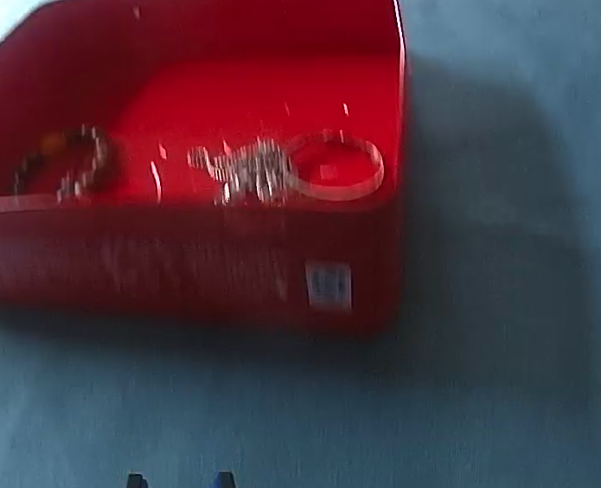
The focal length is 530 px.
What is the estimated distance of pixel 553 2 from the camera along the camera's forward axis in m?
0.395

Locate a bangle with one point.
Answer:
(338,167)

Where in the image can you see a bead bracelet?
(70, 167)

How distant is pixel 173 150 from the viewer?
290 millimetres

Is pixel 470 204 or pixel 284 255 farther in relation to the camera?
pixel 470 204

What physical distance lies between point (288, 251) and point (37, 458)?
0.405 ft

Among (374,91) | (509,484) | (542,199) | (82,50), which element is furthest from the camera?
(82,50)

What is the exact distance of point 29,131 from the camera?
0.322 metres

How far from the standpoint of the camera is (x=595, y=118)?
28.3cm

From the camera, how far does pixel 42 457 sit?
17.3 centimetres

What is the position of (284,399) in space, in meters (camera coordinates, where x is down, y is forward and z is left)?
(0.055, 0.184, 0.005)

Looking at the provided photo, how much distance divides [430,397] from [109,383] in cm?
12.3

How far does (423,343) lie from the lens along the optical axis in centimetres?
19.5

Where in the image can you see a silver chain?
(247, 171)

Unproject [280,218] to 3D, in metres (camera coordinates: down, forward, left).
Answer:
(-0.008, 0.159, 0.006)

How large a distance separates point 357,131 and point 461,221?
0.080m

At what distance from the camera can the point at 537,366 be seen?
7.25 inches

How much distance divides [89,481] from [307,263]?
0.110m

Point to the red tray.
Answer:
[135,275]

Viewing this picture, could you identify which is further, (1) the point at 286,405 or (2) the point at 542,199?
(2) the point at 542,199

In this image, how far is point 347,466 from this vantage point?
16.6cm
